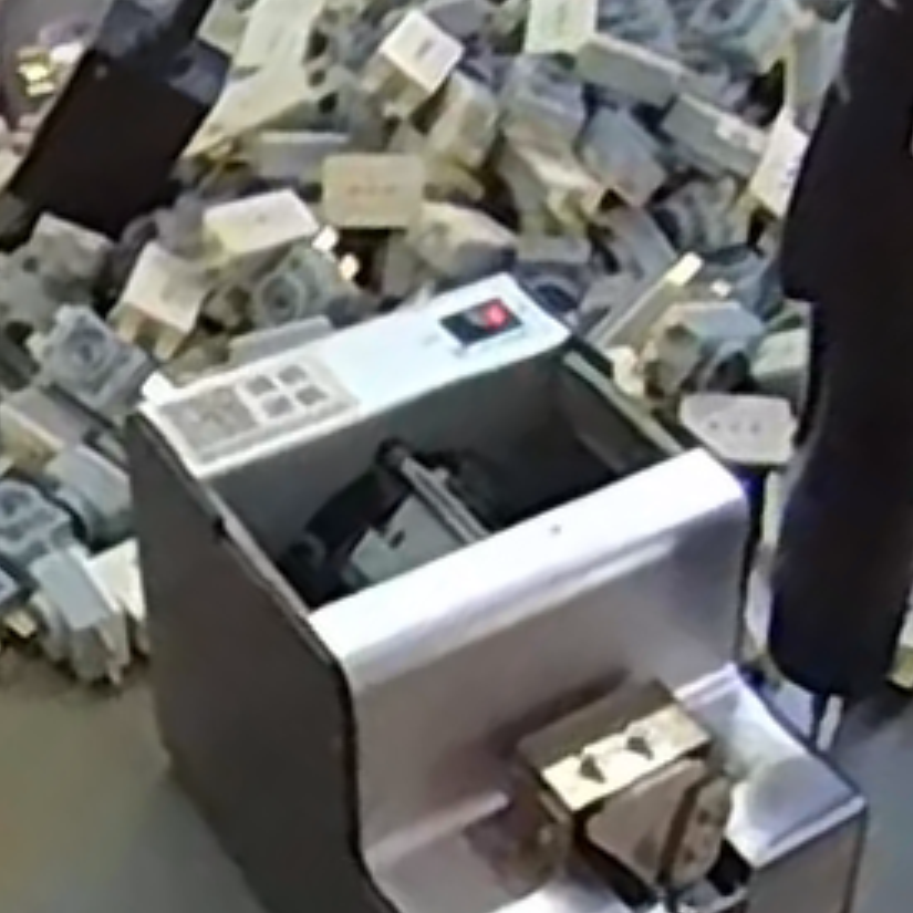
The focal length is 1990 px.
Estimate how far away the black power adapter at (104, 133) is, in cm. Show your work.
Edge pixels: (148, 10), (30, 213)
Physical size ≈ 9.1 cm
Size in the image = √((148 − 30)² + (213 − 10)²) = 235 px
Depth = focal length × physical size / size in the image = 1990 × 9.1 / 235 = 77.1 cm
